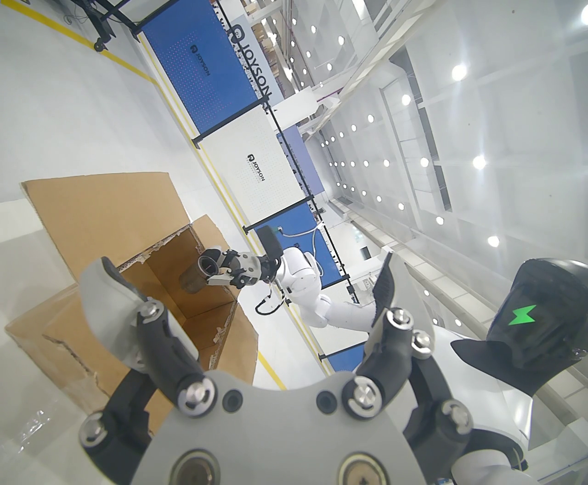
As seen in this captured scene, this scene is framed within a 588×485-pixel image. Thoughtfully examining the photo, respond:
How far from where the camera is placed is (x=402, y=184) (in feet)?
19.225

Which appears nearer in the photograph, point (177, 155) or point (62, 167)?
point (62, 167)

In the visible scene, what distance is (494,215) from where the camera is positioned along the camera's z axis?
3.982 metres

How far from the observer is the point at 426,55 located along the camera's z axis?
3802 mm

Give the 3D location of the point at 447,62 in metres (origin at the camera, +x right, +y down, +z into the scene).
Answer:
(2.917, -3.215, 3.538)

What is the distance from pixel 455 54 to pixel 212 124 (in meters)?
4.202

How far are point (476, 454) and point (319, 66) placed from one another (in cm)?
759.4

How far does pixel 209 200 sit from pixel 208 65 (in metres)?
1.719

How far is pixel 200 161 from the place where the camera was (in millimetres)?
2942

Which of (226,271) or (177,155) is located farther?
(177,155)

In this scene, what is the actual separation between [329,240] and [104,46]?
319.4 centimetres

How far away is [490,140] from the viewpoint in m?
3.502

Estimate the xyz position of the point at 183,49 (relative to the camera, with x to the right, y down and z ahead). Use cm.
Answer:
(-122.7, -248.4, 262.4)

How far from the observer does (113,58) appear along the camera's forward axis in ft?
6.351

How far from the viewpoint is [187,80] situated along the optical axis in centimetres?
274.0

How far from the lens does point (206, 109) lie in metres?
2.852

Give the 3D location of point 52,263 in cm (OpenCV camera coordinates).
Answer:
(-38.0, 2.9, 34.1)

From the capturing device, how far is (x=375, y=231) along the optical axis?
270.90 inches

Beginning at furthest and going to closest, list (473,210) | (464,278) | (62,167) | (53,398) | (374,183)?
1. (374,183)
2. (464,278)
3. (473,210)
4. (62,167)
5. (53,398)

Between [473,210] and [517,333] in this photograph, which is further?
[473,210]

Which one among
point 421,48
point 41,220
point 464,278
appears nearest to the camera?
point 41,220

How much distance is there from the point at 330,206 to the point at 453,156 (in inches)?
136.00

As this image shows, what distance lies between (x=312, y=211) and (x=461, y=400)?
9.616ft
